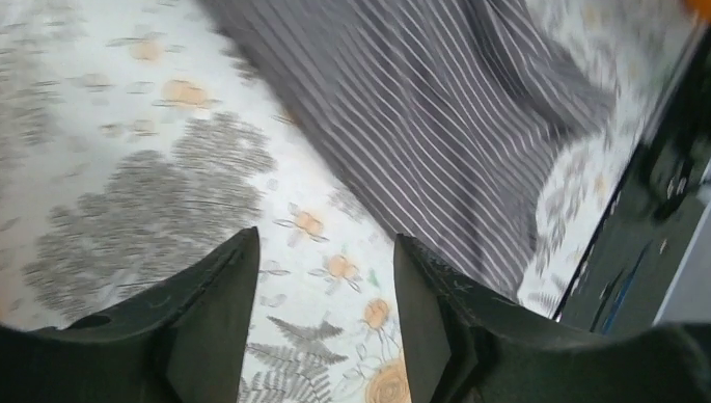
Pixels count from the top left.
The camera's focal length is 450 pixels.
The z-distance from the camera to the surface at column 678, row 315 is 44.5 cm.
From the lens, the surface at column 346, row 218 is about 26.8 cm away.
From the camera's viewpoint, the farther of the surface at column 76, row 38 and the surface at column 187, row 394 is the surface at column 76, row 38.
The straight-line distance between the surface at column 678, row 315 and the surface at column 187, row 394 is 51.1 cm.
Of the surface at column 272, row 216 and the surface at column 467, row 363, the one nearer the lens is the surface at column 467, row 363.
